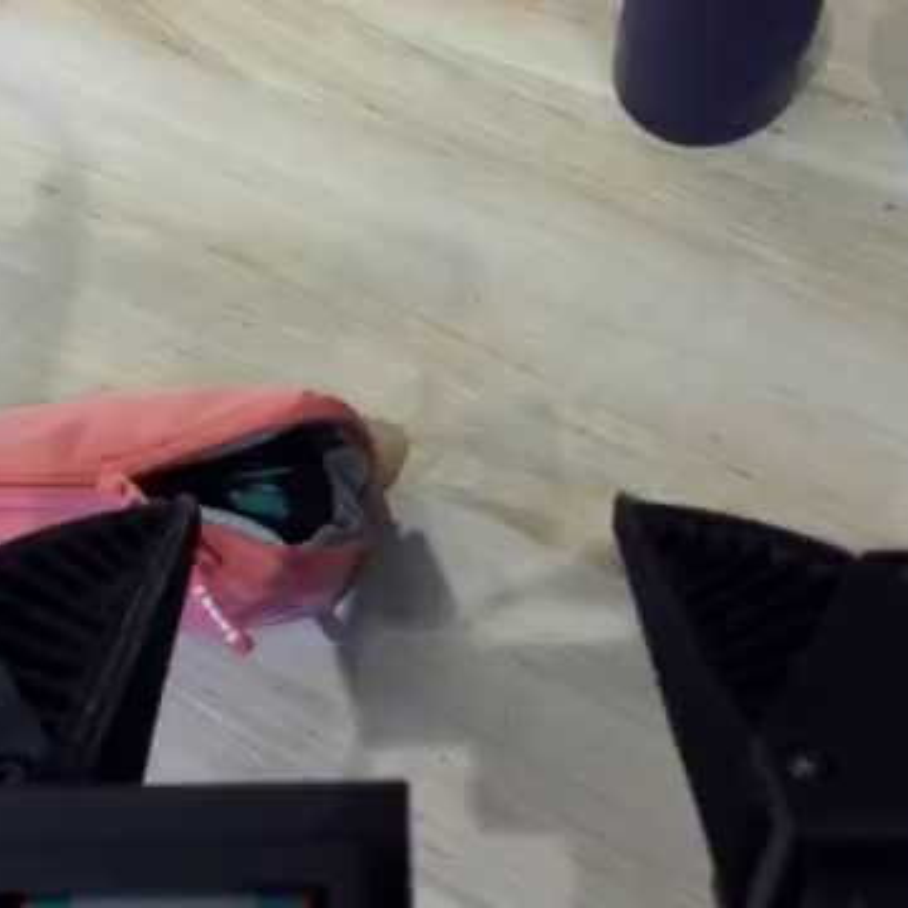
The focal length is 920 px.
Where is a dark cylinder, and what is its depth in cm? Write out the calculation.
Pixel: (712, 51)
Edges: (616, 73), (800, 73)
Size in the image = 800 - 616 = 184 px
True size ≈ 6.8 cm
Depth = focal length × true size / size in the image = 920 × 6.8 / 184 = 34.0 cm
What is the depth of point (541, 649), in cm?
35.6
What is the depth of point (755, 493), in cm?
35.3
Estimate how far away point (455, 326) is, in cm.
38.4
